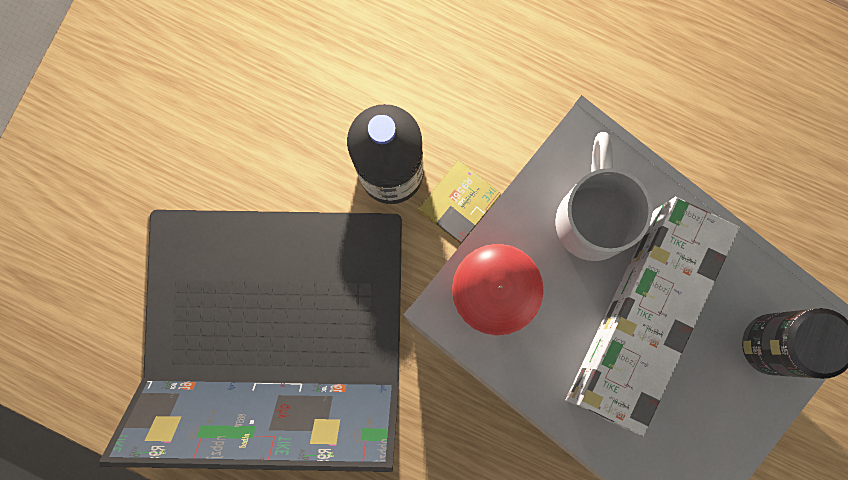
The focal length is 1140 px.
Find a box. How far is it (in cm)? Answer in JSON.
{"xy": [652, 315], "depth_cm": 90.3}
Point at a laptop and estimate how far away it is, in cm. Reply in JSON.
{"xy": [267, 343], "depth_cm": 153.1}
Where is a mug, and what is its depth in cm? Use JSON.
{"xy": [603, 209], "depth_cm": 100.0}
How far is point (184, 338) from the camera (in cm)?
153.2
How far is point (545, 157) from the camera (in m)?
1.01
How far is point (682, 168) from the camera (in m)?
1.56
